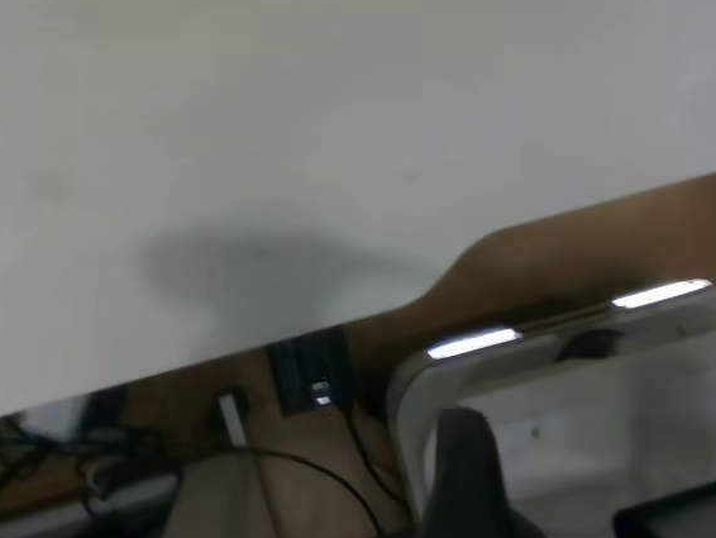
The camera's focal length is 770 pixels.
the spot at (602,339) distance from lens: 33.3 inches
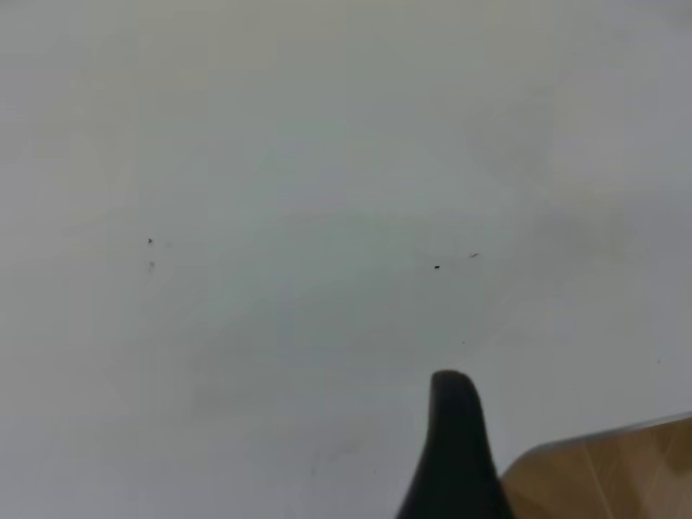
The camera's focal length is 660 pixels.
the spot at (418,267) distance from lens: 18.6 inches
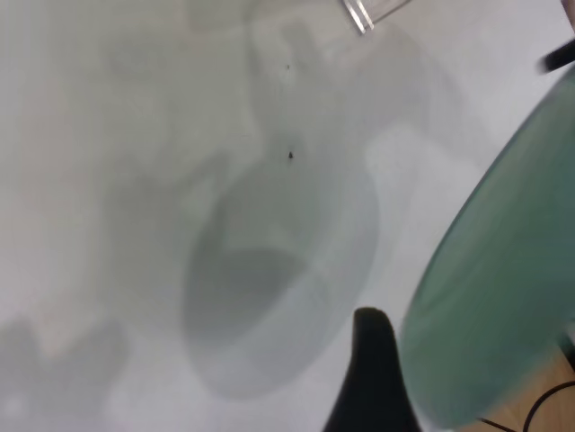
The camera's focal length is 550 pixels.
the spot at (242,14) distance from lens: 14.9 inches
